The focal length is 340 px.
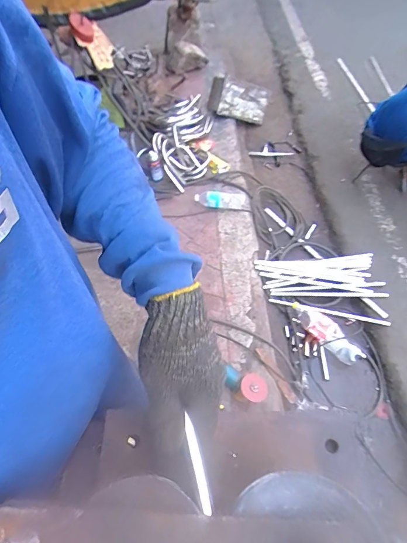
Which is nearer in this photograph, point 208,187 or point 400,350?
point 400,350

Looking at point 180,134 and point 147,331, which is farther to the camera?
point 180,134

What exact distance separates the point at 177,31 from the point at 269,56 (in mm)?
589

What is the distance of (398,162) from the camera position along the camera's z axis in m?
1.617

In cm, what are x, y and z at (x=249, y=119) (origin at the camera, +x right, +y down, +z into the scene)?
(26.6, -88.2, 199.6)

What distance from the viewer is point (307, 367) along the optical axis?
4.696 feet

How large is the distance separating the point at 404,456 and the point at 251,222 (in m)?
1.102

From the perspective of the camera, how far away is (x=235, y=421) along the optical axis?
1.183 ft

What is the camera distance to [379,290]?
5.044ft

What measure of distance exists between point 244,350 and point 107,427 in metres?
0.992

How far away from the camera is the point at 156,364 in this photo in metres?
0.293

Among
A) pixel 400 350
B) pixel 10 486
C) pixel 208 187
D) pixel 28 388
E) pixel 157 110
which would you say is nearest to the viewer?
pixel 28 388

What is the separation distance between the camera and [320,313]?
4.818ft

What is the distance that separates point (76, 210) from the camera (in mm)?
333

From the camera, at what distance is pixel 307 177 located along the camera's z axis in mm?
1938

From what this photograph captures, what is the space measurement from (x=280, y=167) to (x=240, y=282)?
904mm

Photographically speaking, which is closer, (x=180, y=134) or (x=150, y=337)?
(x=150, y=337)

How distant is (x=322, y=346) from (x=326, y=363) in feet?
0.227

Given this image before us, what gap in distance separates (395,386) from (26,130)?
1.521 m

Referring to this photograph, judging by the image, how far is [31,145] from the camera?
238 millimetres

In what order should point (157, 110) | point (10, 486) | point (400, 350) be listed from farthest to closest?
1. point (157, 110)
2. point (400, 350)
3. point (10, 486)

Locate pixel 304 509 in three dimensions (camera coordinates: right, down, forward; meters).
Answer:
(0.077, 0.181, 0.263)

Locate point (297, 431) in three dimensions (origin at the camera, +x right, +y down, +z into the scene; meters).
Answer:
(0.098, 0.166, 0.358)
